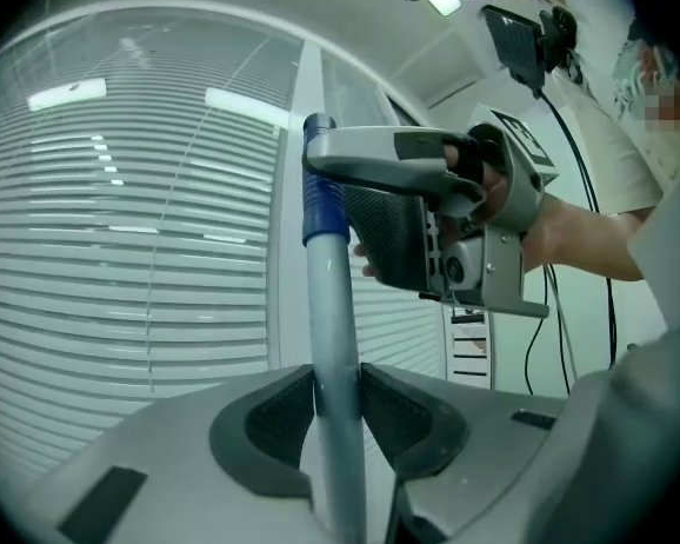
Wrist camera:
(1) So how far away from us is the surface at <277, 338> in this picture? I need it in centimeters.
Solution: It's 21.4 centimeters away.
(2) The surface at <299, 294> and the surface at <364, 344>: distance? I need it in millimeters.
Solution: Just about 141 millimeters.
